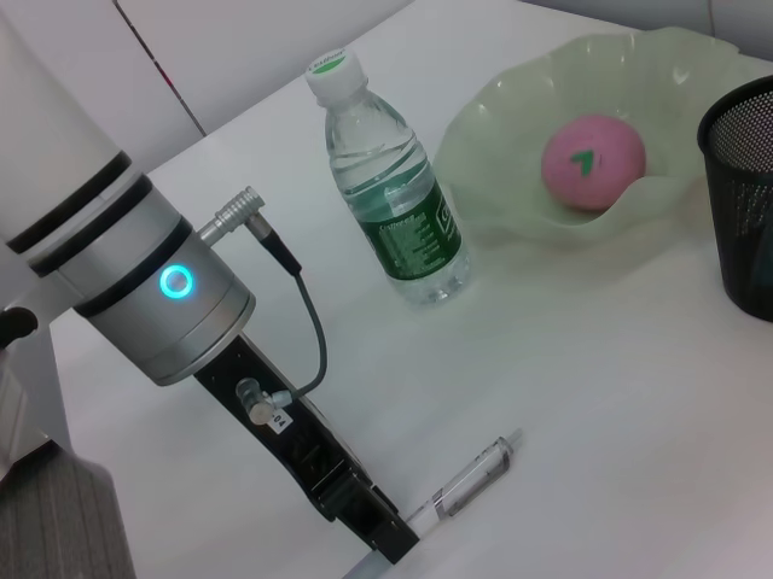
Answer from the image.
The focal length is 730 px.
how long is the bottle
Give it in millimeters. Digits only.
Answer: 182
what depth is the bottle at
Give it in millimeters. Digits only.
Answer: 446
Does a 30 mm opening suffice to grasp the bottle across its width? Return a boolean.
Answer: false
